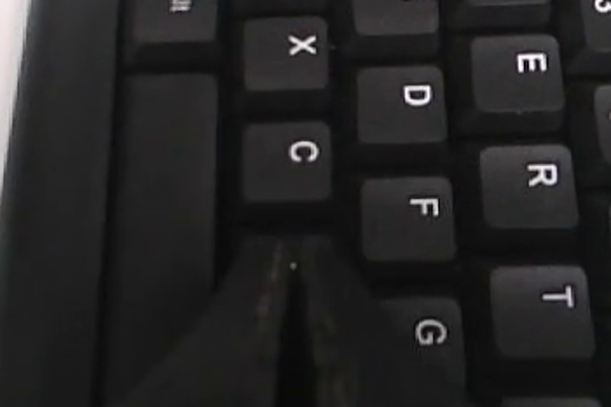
Check: the keyboard at x=463, y=0 lies to the left of the end effector? (yes/no) -> No.
To get the keyboard at x=463, y=0 straight ahead of the gripper, up or down in its camera view? -> Up.
